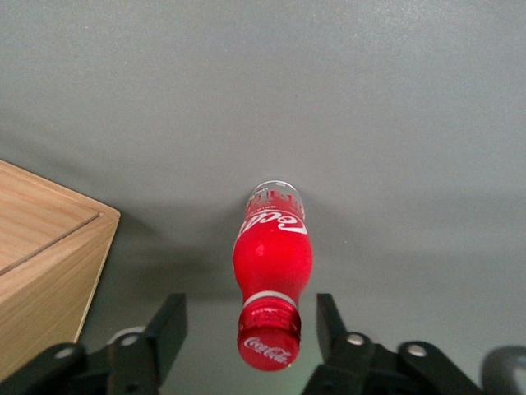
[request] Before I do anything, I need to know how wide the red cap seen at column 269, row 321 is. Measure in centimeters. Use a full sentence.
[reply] The red cap seen at column 269, row 321 has a width of 2.5 centimeters.
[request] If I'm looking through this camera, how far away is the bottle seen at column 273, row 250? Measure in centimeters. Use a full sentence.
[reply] The bottle seen at column 273, row 250 is at a depth of 17.8 centimeters.
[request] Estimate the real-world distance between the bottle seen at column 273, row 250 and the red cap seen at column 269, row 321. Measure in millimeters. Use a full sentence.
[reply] The direct distance between the bottle seen at column 273, row 250 and the red cap seen at column 269, row 321 works out to 53 millimeters.
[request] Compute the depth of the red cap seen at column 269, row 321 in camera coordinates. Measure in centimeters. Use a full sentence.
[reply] From the viewpoint of this photo, the red cap seen at column 269, row 321 is 12.9 centimeters away.
